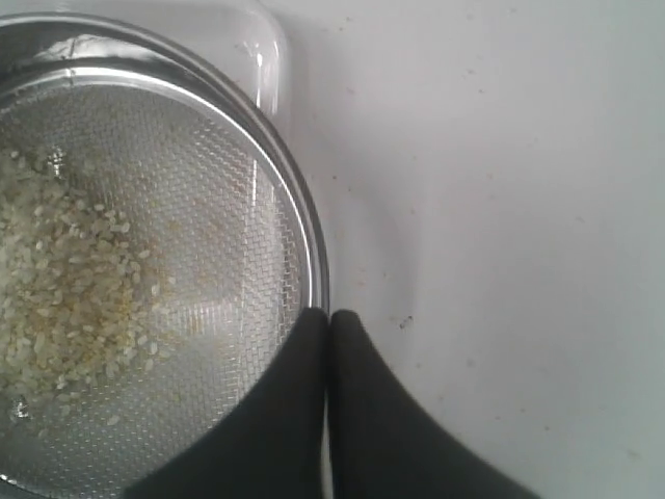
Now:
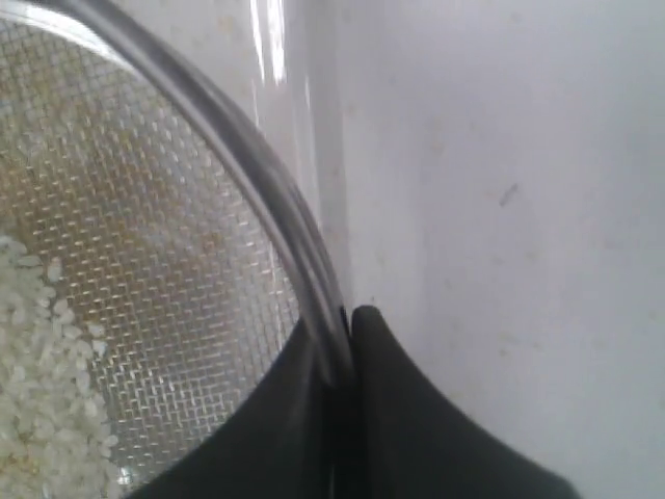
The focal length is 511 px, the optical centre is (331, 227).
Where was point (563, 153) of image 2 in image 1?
[444, 287]
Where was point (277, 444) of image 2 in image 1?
on the gripper
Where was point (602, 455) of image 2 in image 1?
out of view
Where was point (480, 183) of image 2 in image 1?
[389, 303]
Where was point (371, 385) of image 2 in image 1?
on the gripper
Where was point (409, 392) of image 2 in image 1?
on the gripper
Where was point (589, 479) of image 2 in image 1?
out of view
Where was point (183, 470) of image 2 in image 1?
on the gripper
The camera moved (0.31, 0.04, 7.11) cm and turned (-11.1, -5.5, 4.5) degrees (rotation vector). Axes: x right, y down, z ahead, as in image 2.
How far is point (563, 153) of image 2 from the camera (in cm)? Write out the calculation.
Same point in image 1: (444, 287)
Lens distortion: small
Without the rotation = (444, 287) rotated by (11.1, 5.5, -4.5) degrees = (497, 177)
Parallax in x = 497 - 563 = -66 px
Pixels from centre = 497 - 331 = 166 px
Depth = (focal length · move right - pixels from centre · move ahead) / parallax = (511 · 0.31 - 166 · 7.11) / (-66) = (158.41 - 1180.26) / (-66) = -1021.85 / (-66) = 15.5 cm
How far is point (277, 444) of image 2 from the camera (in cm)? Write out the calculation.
Same point in image 1: it moves with the camera, so can't triangulate
Depth by eye ≈ 7.0 cm
